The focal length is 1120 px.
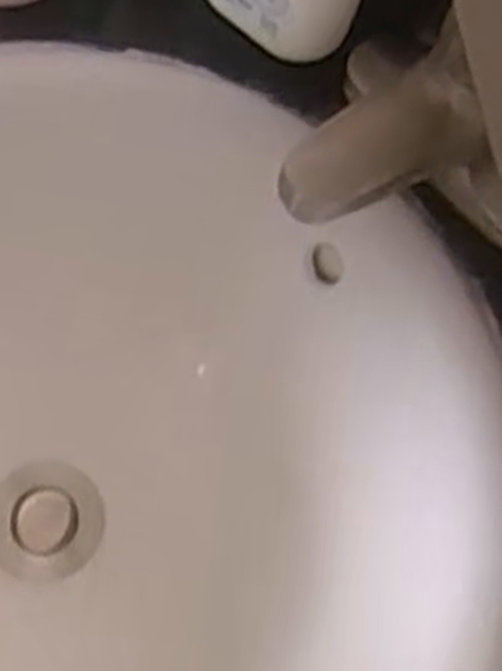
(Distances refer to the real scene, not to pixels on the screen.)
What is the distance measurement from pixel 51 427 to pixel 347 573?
16.3 centimetres

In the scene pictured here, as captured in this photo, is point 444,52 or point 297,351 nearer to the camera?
point 444,52

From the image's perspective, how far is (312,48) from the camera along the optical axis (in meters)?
0.574

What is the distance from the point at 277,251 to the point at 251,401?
8.0cm

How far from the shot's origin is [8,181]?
54.7 centimetres

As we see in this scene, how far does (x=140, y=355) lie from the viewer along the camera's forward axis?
1.919 feet

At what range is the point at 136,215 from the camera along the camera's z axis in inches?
22.03

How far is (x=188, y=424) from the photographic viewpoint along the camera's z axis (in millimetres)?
589

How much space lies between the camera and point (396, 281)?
0.552 m

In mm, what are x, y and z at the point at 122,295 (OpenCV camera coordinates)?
(-66, -20, 578)

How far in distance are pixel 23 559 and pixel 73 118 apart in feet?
0.739

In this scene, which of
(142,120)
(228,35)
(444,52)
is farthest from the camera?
(228,35)

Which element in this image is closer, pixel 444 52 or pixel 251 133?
pixel 444 52

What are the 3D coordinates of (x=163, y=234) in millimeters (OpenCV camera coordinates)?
(-44, -50, 564)

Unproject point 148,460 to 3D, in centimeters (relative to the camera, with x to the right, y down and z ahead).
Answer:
(-5.4, 6.3, 59.1)

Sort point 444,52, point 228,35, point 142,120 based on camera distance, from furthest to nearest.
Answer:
point 228,35
point 142,120
point 444,52

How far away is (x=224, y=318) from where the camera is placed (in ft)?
1.893

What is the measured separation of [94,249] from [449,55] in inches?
7.88

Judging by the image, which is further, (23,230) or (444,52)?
(23,230)

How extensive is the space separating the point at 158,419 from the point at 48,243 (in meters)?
0.107

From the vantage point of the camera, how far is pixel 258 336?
0.576 meters

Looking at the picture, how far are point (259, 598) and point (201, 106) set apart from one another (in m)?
0.244

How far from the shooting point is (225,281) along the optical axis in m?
0.571
